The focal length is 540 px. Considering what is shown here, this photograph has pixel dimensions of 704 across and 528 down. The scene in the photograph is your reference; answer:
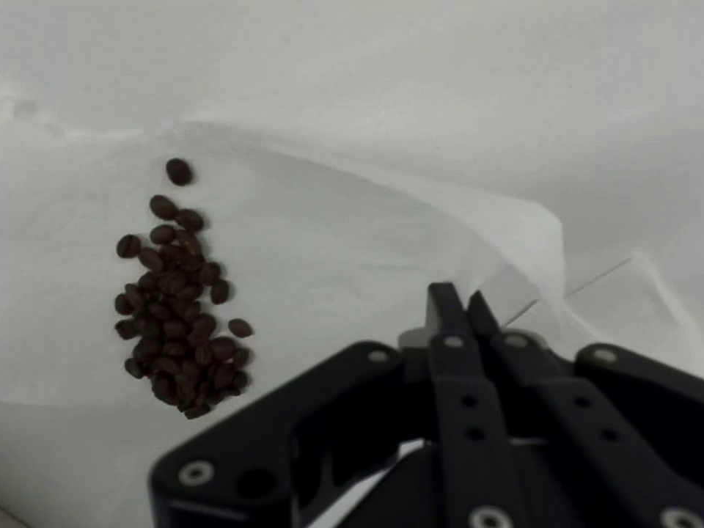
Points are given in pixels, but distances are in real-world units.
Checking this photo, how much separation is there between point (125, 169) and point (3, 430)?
16.3cm

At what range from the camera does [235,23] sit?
0.172 metres

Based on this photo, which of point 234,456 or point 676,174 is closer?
point 234,456

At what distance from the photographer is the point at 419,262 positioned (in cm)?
21.8

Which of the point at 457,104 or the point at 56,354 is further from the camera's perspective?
the point at 56,354

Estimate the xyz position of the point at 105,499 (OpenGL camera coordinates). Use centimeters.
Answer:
(-13.5, -12.9, -29.5)

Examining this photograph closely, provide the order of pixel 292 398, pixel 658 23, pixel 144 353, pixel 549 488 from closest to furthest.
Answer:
pixel 549 488
pixel 292 398
pixel 658 23
pixel 144 353

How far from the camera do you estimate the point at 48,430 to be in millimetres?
266

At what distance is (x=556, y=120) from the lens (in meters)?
0.189

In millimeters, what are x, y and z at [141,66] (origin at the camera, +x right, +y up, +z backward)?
(-70, 66, -179)

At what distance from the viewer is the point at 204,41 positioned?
0.175 m

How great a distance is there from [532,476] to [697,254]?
175mm

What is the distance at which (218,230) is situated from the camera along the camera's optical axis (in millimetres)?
210

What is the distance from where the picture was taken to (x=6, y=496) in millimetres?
293

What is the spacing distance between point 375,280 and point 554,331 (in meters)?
0.081

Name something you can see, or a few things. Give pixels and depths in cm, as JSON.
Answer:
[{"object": "thin paper sheet", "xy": [27, 257], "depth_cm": 21.6}, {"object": "coffee beans", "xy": [177, 323], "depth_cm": 22.6}]

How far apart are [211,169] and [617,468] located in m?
0.163

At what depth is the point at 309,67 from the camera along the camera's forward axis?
17.9 centimetres
